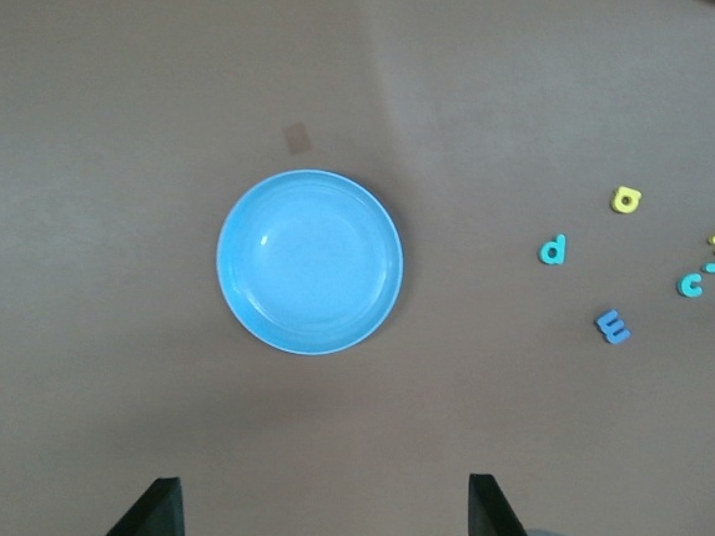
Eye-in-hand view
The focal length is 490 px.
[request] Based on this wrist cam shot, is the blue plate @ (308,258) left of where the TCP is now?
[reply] Yes
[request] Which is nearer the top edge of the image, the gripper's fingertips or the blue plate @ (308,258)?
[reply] The blue plate @ (308,258)
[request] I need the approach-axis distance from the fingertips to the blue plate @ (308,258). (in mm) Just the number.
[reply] 373
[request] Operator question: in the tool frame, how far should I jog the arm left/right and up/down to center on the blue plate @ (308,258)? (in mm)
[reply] left 44; up 77
